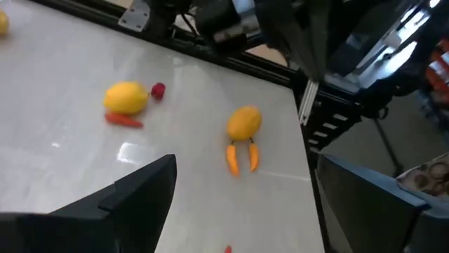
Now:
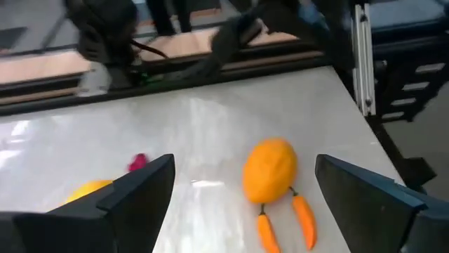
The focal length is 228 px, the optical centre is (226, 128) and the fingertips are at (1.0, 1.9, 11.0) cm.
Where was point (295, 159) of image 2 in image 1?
[260, 121]
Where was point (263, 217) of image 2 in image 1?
[232, 146]
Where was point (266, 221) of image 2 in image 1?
[233, 147]
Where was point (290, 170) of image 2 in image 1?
[257, 126]
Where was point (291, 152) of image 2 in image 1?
[260, 116]
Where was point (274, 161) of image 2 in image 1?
[252, 116]
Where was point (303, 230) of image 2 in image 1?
[250, 161]
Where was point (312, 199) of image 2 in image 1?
[260, 149]
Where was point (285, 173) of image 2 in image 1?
[254, 126]
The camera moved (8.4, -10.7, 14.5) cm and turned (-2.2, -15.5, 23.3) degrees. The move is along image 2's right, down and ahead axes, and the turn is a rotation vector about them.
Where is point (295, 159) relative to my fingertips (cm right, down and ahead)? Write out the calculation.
Same point in image 1: (260, 121)
Lens distortion: small
Corrected for the turn = (260, 121) rotated by (2.2, 15.5, -23.3) degrees = (318, 84)
Disparity in y = 84 − 159 = -75 px
Pixels from centre = 84 − 128 = -44 px
Depth = (focal length × move down − pixels from centre × move ahead) / disparity = (228 × (-10.7) − (-44) × 14.5) / (-75) = (-2439.6 − (-638)) / (-75) = -1801.6 / (-75) = 24.0 cm
Right of the camera = (x − centre x) × depth / focal length = (295 − 226) × 24.0 / 228 = 7.3 cm
Down from the camera = (y − centre y) × depth / focal length = (159 − 128) × 24.0 / 228 = 3.3 cm
From the fingertips = (right, down, depth) − fingertips = (7.3, 3.3, 24.0) − (1.0, 1.9, 11.0) = (6.3, 1.4, 13.0) cm
Between the fingers? no
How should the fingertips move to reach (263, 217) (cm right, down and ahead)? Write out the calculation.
Same point in image 1: (232, 146)
Lens distortion: small
Corrected for the turn = (232, 146) rotated by (2.2, 15.5, -23.3) degrees = (299, 121)
Disparity in y = 121 − 217 = -96 px
Pixels from centre = 121 − 128 = -7 px
Depth = (focal length × move down − pixels from centre × move ahead) / disparity = (228 × (-10.7) − (-7) × 14.5) / (-96) = (-2439.6 − (-101.5)) / (-96) = -2338.1 / (-96) = 24.4 cm
Right of the camera = (x − centre x) × depth / focal length = (263 − 226) × 24.4 / 228 = 4.0 cm
Down from the camera = (y − centre y) × depth / focal length = (217 − 128) × 24.4 / 228 = 9.5 cm
From the fingertips = (right, down, depth) − fingertips = (4.0, 9.5, 24.4) − (1.0, 1.9, 11.0) = (3.0, 7.6, 13.4) cm
Between the fingers? no
